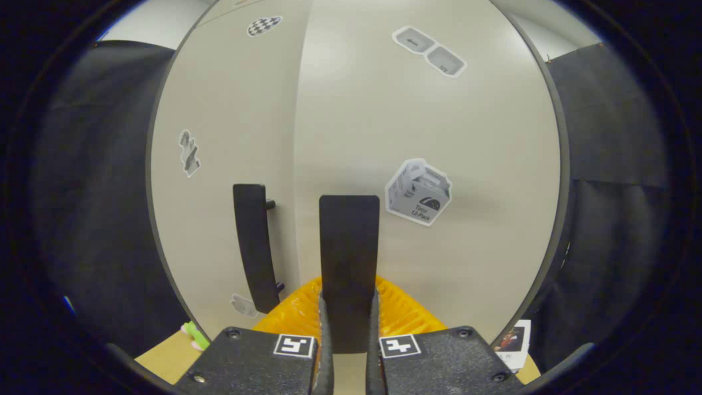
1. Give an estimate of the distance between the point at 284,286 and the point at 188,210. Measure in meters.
0.15 meters
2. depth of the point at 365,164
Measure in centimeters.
16 centimeters
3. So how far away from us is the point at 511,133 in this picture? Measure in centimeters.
14 centimeters
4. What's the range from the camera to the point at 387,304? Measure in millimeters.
100 millimeters
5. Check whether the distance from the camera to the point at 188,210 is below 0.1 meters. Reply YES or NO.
NO
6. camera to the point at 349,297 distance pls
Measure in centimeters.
11 centimeters
